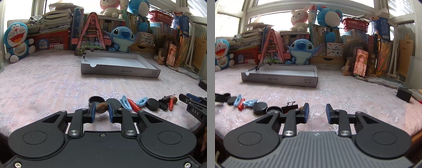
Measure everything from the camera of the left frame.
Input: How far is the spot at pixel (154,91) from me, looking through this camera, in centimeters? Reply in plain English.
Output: From the viewpoint of this photo, the spot at pixel (154,91) is 25.7 cm away.
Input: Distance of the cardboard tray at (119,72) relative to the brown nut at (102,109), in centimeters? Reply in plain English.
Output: In the real scene, the brown nut at (102,109) and the cardboard tray at (119,72) are separated by 18.8 cm, point to point.
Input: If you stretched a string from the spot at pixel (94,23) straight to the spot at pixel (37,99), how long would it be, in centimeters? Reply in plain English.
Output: The vector from the spot at pixel (94,23) to the spot at pixel (37,99) has a length of 44.7 cm.
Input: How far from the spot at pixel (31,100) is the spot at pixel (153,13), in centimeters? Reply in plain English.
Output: In the real scene, the spot at pixel (153,13) and the spot at pixel (31,100) are separated by 92.0 cm, point to point.
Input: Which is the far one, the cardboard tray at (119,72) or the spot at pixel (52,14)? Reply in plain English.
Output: Between the spot at pixel (52,14) and the cardboard tray at (119,72), the one that lies farther from the camera is the spot at pixel (52,14).
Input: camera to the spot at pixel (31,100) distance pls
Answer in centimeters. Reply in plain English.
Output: The distance from the camera to the spot at pixel (31,100) is 17.0 cm.
